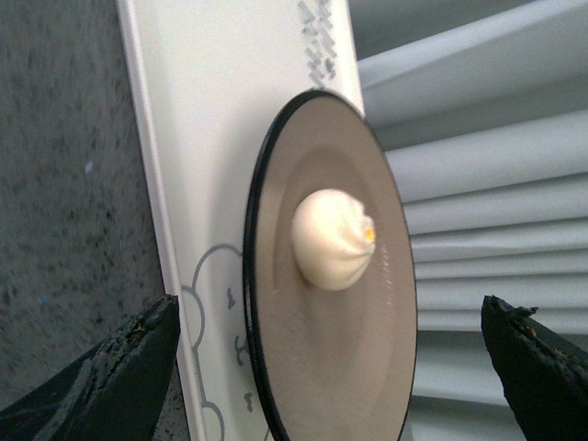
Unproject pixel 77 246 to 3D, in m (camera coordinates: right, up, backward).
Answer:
(-0.077, -0.008, -0.129)

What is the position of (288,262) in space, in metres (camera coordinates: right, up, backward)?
(-0.003, -0.020, -0.194)

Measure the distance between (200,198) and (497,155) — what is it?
0.985 ft

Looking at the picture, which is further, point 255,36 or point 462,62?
point 462,62

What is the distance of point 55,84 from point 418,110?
363 mm

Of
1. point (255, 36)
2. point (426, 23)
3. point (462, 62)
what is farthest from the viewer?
point (426, 23)

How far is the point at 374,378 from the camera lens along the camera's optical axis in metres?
0.251

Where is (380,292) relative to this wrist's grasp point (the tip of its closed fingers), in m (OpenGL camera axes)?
(0.061, -0.032, -0.193)

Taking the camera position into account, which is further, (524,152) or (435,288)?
(435,288)

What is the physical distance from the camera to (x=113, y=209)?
143 millimetres

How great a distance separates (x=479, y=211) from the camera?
0.366 metres

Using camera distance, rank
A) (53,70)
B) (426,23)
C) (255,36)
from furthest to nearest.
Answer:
1. (426,23)
2. (255,36)
3. (53,70)

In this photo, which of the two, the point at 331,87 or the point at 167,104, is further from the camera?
the point at 331,87

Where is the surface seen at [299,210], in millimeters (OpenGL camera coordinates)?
(3, 8, -201)

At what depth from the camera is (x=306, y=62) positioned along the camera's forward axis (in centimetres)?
31.9

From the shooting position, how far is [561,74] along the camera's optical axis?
0.335 metres

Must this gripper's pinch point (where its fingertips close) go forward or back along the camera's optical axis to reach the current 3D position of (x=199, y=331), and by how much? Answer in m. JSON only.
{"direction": "forward", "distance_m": 0.066}

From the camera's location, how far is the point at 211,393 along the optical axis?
0.549 feet

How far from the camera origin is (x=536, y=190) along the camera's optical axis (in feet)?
1.109

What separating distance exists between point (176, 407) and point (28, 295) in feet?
0.249

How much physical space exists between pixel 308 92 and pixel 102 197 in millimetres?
107

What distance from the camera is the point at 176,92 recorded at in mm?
176

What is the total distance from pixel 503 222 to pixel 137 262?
34.1cm

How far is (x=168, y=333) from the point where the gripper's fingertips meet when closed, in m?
0.040

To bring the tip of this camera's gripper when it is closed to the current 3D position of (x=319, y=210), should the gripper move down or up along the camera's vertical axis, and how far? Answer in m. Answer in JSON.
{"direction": "up", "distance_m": 0.030}

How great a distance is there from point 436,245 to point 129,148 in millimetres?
332

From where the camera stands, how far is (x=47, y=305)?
0.118 metres
